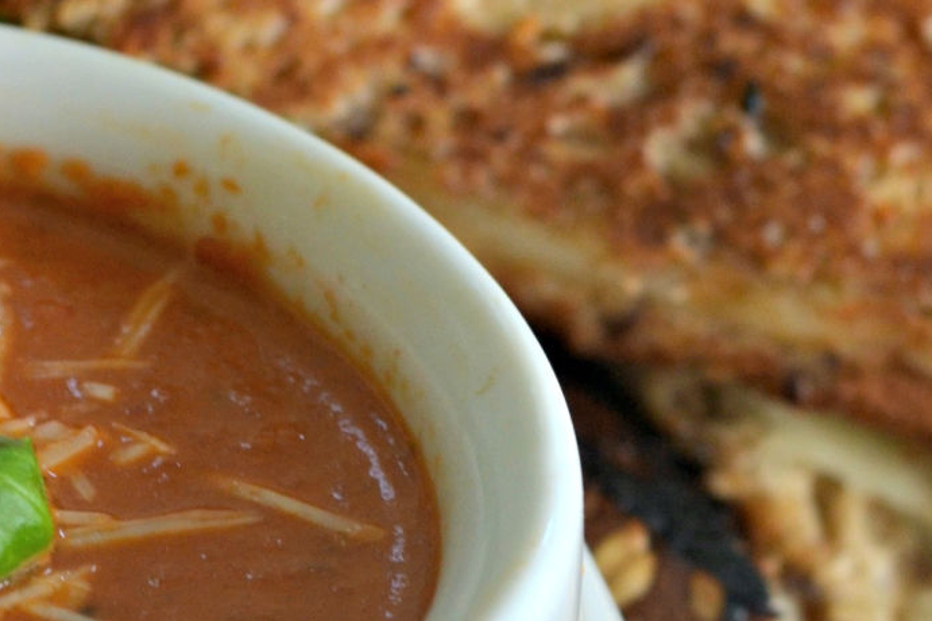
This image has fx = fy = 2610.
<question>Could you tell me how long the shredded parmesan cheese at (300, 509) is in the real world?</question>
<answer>1.3 cm</answer>
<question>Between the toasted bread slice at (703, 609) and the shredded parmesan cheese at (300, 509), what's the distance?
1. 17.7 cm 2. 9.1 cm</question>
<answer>2.</answer>
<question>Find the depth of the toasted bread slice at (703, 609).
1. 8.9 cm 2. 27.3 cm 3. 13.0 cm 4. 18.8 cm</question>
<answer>2.</answer>
